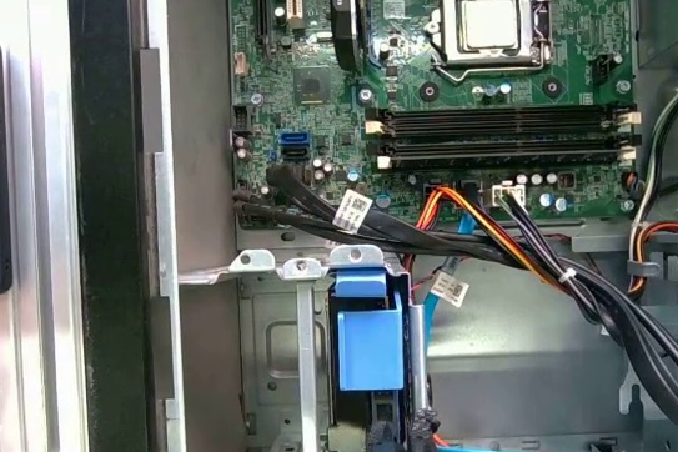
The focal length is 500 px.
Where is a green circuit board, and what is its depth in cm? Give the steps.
Pixel: (272, 83)
Endpoints: (232, 83), (631, 83)
Size in the image = 631 - 232 = 399 px
Physical size ≈ 24.3 cm
Depth = focal length · physical size / size in the image = 500 · 24.3 / 399 = 30.5 cm
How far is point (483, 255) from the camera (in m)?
0.253
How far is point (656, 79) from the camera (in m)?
0.309
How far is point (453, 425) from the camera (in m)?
0.322
